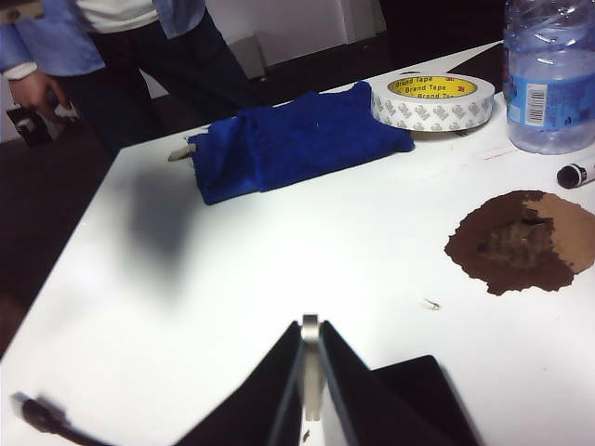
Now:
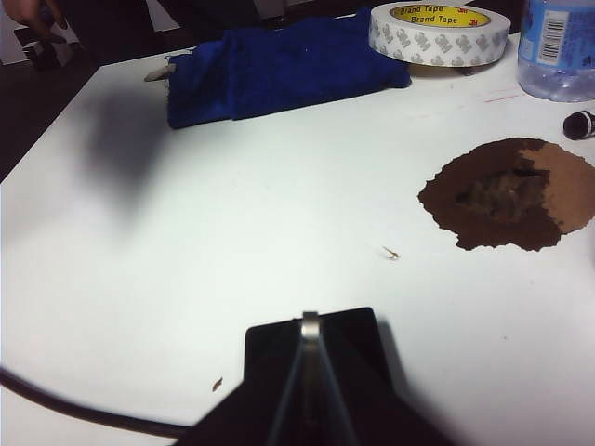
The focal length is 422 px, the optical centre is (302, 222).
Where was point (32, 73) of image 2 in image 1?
[25, 150]
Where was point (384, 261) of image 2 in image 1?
[427, 311]
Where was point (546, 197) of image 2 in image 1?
[554, 242]
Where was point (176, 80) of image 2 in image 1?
[199, 158]
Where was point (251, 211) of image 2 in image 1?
[297, 275]
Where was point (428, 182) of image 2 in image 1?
[450, 237]
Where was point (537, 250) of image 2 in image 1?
[556, 290]
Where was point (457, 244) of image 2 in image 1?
[488, 291]
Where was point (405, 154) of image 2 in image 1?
[424, 213]
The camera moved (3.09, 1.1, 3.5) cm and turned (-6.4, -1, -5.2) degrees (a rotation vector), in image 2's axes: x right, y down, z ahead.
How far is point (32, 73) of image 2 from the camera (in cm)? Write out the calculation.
In image 1: (25, 150)
Lens distortion: small
With the camera's turn undone = (25, 150) rotated by (6.4, 1, 5.2) degrees = (37, 76)
Parallax in x = 37 - 32 = 5 px, too small to triangulate
Estimated depth: about 345.6 cm
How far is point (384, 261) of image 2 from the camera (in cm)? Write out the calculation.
In image 1: (427, 311)
Lens distortion: small
With the camera's turn undone = (427, 311) rotated by (6.4, 1, 5.2) degrees = (426, 274)
Parallax in x = 426 - 384 = 42 px
Pixels from centre = 426 - 302 = 124 px
Depth = (focal length * move right - pixels from centre * move ahead) / parallax = (422 * 3.09 - 124 * 3.5) / 42 = (1303.98 - 434) / 42 = 869.98 / 42 = 20.7 cm
